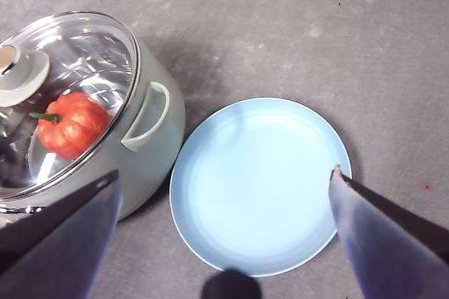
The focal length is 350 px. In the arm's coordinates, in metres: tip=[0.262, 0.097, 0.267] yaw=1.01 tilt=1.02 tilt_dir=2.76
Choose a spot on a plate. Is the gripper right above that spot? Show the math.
Plate: pixel (259, 186)
Going straight down, the gripper lands at: (297, 291)
Error right in the picture: about -0.030 m
Error up in the picture: about 0.105 m
Picture right, in the arm's axes = (cos(yaw), sin(yaw)) = (cos(1.01), sin(1.01)) = (0.532, 0.847)
Picture up, in the arm's axes = (-sin(yaw), cos(yaw)) = (-0.847, 0.532)
Move = error right * picture right + error up * picture up = -0.030 * (0.532, 0.847) + 0.105 * (-0.847, 0.532) = (-0.105, 0.030) m
New position = tip + move = (0.262, 0.097) + (-0.105, 0.030) = (0.157, 0.127) m
Length of the move = sqrt((-0.105)^2 + 0.030^2) = 0.109 m
Lined up (within 0.02 m)? 0.109 >= 0.02, so no
